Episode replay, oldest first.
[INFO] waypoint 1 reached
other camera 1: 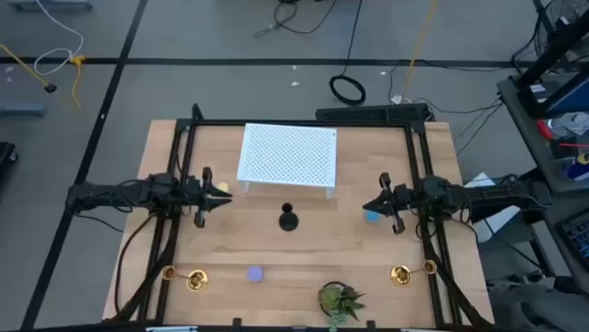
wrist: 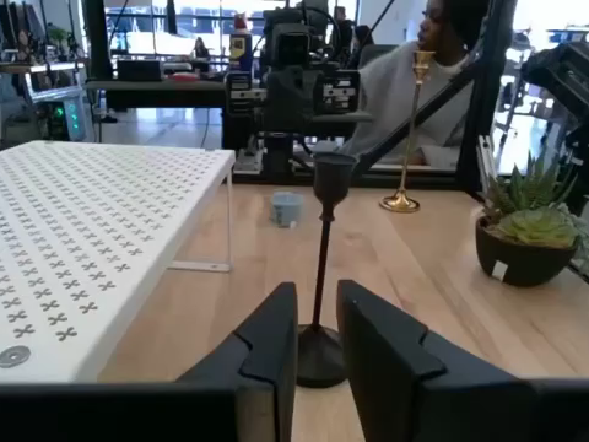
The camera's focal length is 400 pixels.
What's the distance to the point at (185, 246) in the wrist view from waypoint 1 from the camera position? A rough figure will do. about 0.50 m
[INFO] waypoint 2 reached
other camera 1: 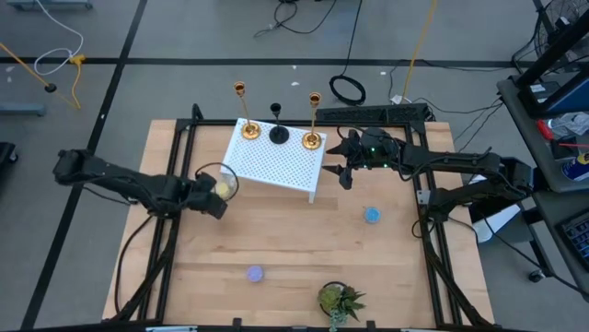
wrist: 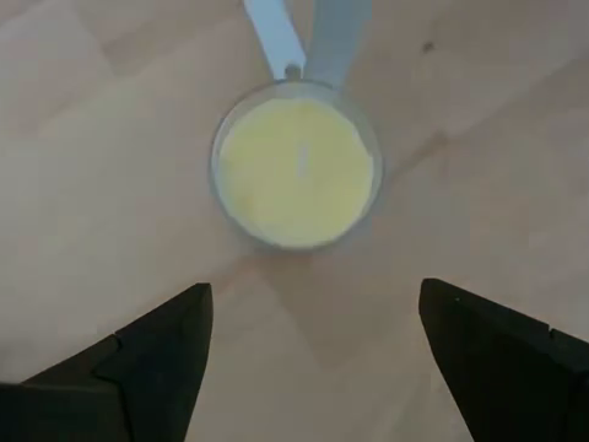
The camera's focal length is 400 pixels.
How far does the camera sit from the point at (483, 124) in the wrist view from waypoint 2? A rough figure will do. about 0.17 m
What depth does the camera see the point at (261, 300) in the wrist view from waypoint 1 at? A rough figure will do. about 0.40 m
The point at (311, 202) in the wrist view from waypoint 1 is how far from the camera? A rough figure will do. about 0.66 m
